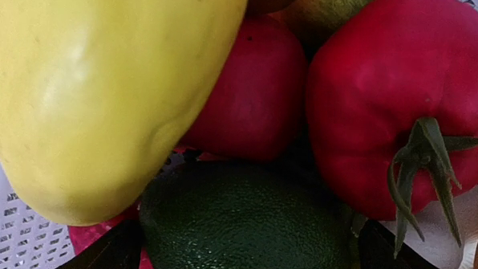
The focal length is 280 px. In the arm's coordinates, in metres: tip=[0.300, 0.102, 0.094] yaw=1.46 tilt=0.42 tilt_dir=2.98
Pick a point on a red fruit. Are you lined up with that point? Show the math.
Red fruit: pixel (250, 117)
Where the gripper would land: (250, 238)
Error right in the image ≈ 0.000 m
Error up in the image ≈ 0.045 m
Image right, in the arm's axes = (cos(yaw), sin(yaw)) = (cos(1.46), sin(1.46)) = (0.111, 0.994)
Image up, in the arm's axes = (-sin(yaw), cos(yaw)) = (-0.994, 0.111)
Move = error right · image right + error up · image up = 0.000 · (0.111, 0.994) + 0.045 · (-0.994, 0.111) = (-0.045, 0.005) m
Target = tip + move = (0.300, 0.102) + (-0.045, 0.005) = (0.255, 0.107) m
Distance to move = √((-0.045)² + 0.005²) = 0.045 m
Lined up (within 0.02 m)? 0.045 ≥ 0.02, so no
